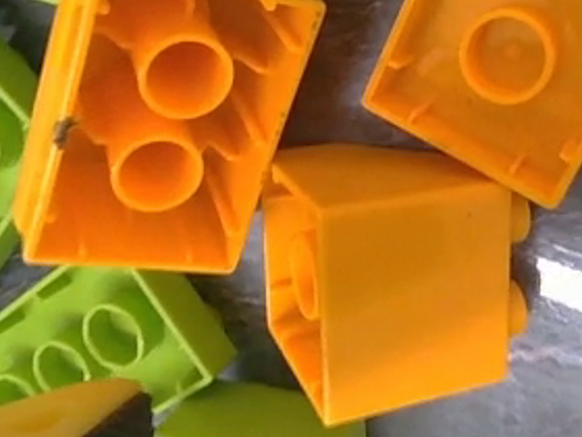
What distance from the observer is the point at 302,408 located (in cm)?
14.6

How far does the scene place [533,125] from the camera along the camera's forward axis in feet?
0.36

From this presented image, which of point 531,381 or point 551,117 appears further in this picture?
point 531,381

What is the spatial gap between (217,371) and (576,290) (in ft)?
0.21

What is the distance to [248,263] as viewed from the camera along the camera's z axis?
0.15m

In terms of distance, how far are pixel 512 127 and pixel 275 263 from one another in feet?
0.15

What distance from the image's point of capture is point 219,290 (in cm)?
15.7

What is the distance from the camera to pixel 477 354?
0.12m

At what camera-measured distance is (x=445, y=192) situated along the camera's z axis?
0.362 ft

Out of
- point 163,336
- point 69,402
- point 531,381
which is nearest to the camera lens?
point 69,402

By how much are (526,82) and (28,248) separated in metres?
0.07

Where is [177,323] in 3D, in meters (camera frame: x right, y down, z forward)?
(-0.019, 0.017, 0.146)

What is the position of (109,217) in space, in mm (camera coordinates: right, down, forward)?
(-27, -1, 128)

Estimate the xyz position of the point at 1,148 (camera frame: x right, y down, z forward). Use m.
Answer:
(-0.051, -0.013, 0.154)

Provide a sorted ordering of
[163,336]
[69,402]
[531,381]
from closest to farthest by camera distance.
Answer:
[69,402], [531,381], [163,336]

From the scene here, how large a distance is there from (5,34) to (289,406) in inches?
3.45

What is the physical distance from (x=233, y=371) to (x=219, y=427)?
0.74 inches

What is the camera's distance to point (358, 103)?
131 mm

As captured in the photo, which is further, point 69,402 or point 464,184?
point 464,184

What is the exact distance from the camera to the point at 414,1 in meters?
0.11

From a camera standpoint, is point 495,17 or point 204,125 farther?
point 204,125

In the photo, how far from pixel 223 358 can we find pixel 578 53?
0.269ft

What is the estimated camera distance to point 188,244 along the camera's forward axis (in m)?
0.13
